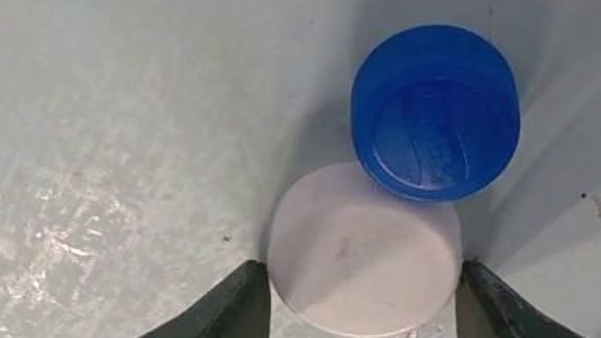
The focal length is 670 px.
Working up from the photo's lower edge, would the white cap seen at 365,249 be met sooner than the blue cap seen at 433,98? yes
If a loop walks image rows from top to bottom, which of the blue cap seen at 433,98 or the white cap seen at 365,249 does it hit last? the white cap
